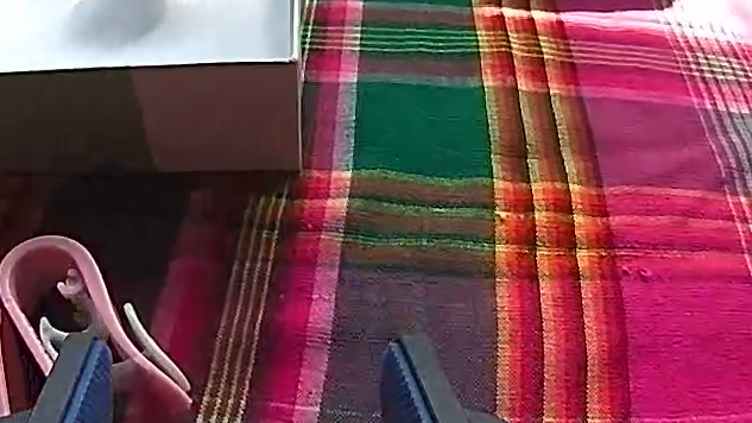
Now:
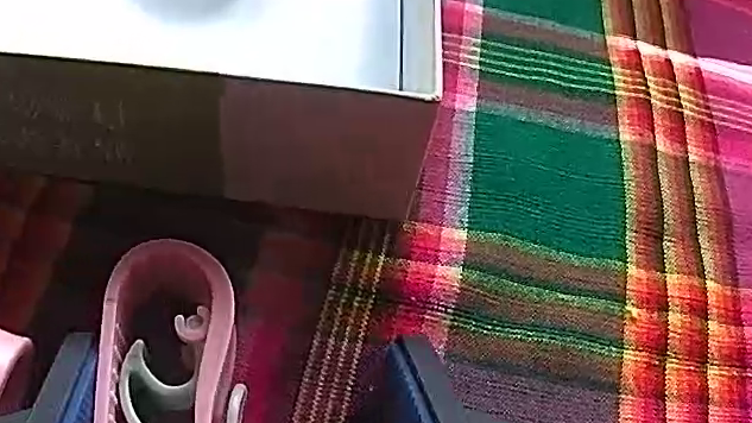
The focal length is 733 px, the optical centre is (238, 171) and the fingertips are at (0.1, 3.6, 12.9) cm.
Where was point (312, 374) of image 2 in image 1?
[233, 291]
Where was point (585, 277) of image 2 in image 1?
[457, 193]
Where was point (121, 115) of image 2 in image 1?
[65, 115]
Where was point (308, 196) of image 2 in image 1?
[217, 159]
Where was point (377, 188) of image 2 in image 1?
[272, 145]
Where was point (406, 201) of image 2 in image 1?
[300, 155]
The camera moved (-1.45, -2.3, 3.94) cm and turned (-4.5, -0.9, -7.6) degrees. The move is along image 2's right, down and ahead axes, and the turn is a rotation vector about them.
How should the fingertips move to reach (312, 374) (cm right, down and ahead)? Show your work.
In image 1: (233, 291)
Lens distortion: small
Without the rotation = (233, 291) rotated by (4.5, 0.9, 7.6) degrees = (233, 232)
Shift in y = 232 - 374 = -142 px
Pixels from centre = 232 - 171 = 61 px
Depth = (focal length × move down - pixels from centre × move ahead) / shift = (733 × (-2.3) - 61 × 3.94) / (-142) = (-1685.9 - 240.34) / (-142) = -1926.24 / (-142) = 13.6 cm
Right of the camera = (x - centre x) × depth / focal length = (312 - 238) × 13.6 / 733 = 1.4 cm
Down from the camera = (y - centre y) × depth / focal length = (374 - 171) × 13.6 / 733 = 3.8 cm
Offset = (right, down, depth) - fingertips = (1.4, 3.8, 13.6) - (0.1, 3.6, 12.9) = (1.3, 0.2, 0.7) cm
Would closing now pinch that exact spot? maybe
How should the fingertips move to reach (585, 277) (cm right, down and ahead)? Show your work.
In image 1: (457, 193)
Lens distortion: too large to triangulate
Depth by eye ≈ 13.9 cm
Right of the camera ≈ 7.2 cm
Down from the camera ≈ 2.2 cm
Offset = (right, down, depth) - fingertips = (7.2, 2.2, 13.9) - (0.1, 3.6, 12.9) = (7.1, -1.4, 1.0) cm
Would closing now pinch that exact spot? no
